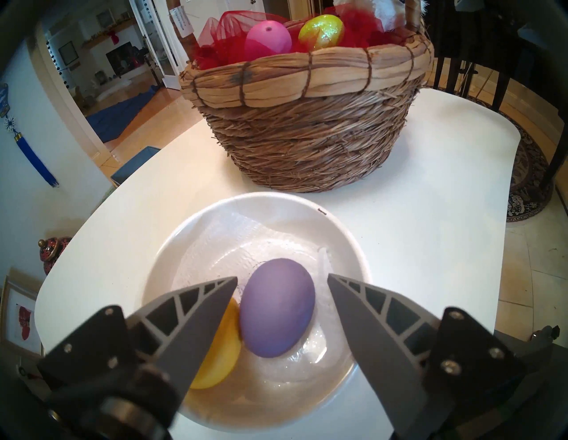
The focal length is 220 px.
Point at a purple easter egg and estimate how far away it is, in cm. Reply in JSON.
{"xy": [279, 295], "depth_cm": 11.2}
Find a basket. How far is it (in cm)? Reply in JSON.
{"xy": [306, 122], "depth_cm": 14.8}
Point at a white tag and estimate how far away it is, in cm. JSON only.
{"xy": [180, 19], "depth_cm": 16.3}
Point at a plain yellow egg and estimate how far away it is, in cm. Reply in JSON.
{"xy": [219, 361], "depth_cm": 10.0}
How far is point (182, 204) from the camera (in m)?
0.245
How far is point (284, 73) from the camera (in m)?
0.119
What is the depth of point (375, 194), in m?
0.211
